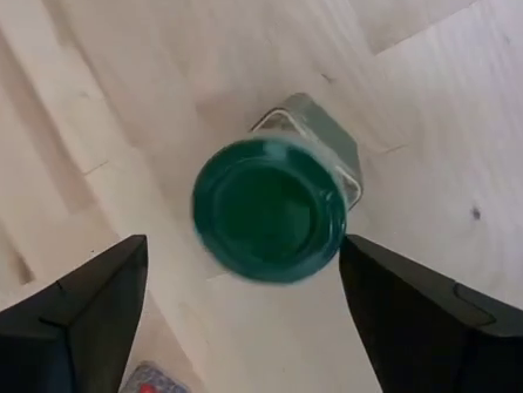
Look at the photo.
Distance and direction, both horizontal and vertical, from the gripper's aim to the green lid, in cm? right 0.7 cm / up 1.3 cm
